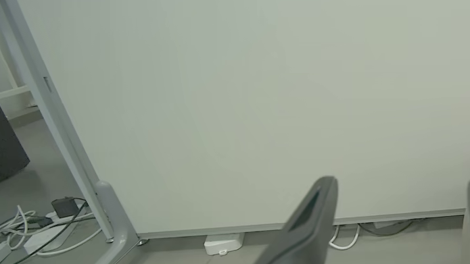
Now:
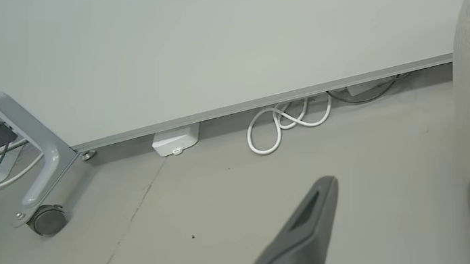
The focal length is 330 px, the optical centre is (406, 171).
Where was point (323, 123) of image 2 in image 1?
[350, 248]
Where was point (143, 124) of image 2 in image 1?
[202, 226]
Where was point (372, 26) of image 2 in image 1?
[403, 183]
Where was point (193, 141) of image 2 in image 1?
[238, 246]
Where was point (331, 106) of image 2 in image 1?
[358, 234]
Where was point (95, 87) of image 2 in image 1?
[182, 193]
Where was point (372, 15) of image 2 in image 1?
[405, 175]
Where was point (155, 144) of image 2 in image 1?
[206, 243]
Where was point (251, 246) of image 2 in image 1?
out of view
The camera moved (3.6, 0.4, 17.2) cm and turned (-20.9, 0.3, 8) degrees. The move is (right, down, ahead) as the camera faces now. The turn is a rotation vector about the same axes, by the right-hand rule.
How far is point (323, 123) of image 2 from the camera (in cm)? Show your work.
In image 1: (350, 248)
Lens distortion: small
With the camera's turn undone = (350, 248) rotated by (20.9, -0.3, -8) degrees = (352, 133)
Shift in x = 352 − 323 = 29 px
Pixels from centre = 352 − 406 = -54 px
Depth = (focal length × move right − pixels from centre × move ahead) ÷ shift = (330 × 3.6 − (-54) × 17.2) ÷ 29 = (1188 − (-928.8)) ÷ 29 = 2116.8 ÷ 29 = 73.0 cm
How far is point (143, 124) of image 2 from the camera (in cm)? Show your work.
In image 1: (202, 226)
Lens distortion: too large to triangulate
Depth by eye ≈ 69.6 cm
